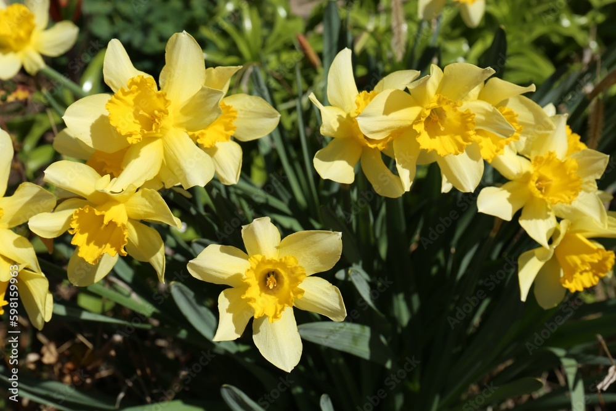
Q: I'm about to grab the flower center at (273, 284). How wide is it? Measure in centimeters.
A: Approx. 3.8 centimetres
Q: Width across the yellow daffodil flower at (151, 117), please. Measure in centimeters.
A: Approx. 9.2 centimetres
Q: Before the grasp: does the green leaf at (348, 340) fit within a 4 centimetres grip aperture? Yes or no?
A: Yes
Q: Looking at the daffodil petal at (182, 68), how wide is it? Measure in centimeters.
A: Approx. 2.3 centimetres
